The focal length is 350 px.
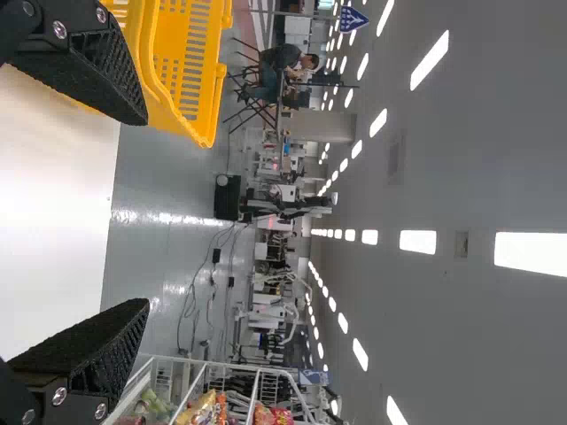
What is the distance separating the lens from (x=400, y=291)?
5045mm

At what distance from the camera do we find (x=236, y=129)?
5.630 metres

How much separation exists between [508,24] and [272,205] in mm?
3112

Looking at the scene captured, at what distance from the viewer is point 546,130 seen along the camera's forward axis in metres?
2.413

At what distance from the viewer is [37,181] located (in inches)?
17.78

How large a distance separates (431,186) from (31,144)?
438.7 cm

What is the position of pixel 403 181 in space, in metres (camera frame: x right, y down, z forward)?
(1.742, -0.443, 5.242)

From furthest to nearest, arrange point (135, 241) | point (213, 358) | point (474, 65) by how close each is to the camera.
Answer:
point (213, 358)
point (474, 65)
point (135, 241)

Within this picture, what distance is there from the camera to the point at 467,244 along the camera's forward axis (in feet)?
10.904

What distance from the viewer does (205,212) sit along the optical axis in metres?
4.149

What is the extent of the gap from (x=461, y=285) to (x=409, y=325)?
4.691 feet

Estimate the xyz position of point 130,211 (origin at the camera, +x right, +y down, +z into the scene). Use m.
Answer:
(-1.017, 0.005, 2.257)

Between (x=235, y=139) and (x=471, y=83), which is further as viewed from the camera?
(x=235, y=139)

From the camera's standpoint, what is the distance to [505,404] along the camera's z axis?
259.1 cm

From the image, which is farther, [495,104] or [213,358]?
[213,358]

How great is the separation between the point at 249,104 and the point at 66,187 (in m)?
4.853

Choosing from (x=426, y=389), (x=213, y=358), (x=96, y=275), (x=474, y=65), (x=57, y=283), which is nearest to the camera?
(x=57, y=283)

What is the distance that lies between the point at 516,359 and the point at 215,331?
13.280 ft

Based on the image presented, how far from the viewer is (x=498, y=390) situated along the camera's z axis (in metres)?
2.686

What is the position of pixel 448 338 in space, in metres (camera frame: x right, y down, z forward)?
(1.643, 1.312, 3.535)

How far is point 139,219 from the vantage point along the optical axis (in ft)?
7.836

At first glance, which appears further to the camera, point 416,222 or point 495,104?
point 416,222

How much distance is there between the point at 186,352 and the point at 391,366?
309.7 cm
